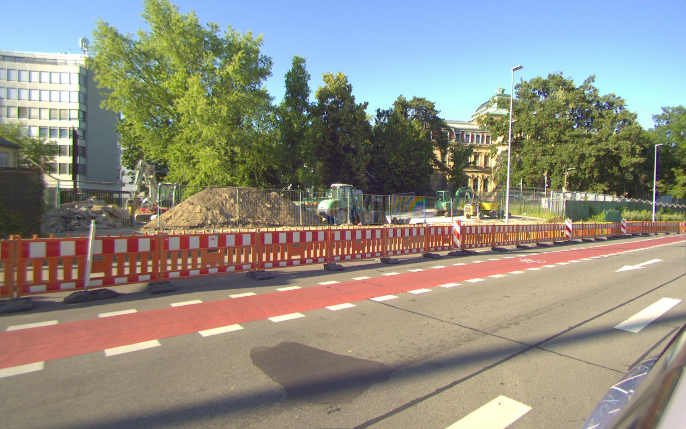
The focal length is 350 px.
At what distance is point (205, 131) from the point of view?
1141 inches

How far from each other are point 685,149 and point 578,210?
48119 millimetres

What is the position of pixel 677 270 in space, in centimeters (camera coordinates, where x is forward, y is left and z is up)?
(948, -907, -153)

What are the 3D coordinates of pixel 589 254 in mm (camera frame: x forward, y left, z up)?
(13116, -9280, -1573)

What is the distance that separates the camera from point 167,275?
7.26 meters

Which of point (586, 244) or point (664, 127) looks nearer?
point (586, 244)

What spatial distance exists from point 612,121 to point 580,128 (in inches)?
148

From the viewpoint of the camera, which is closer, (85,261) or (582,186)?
(85,261)

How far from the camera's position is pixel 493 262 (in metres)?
10.9

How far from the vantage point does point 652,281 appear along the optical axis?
25.6 ft

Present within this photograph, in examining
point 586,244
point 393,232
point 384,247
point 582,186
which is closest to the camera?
point 393,232

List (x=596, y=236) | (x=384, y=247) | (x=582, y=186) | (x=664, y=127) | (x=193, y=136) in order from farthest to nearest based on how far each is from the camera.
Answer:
1. (x=664, y=127)
2. (x=582, y=186)
3. (x=193, y=136)
4. (x=596, y=236)
5. (x=384, y=247)

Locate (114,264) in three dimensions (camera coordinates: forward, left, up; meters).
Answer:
(8.89, 5.62, -1.30)

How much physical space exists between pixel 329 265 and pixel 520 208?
116 ft

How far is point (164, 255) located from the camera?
10.3m

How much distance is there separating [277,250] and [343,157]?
33.5 metres

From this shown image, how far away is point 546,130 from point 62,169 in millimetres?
84219

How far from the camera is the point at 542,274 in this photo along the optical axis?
8830mm

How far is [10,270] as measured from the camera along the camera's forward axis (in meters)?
7.94

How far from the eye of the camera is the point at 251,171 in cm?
5924

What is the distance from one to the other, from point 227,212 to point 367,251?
8.66 metres

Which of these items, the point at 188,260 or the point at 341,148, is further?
the point at 341,148

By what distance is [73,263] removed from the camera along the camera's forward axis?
883 cm
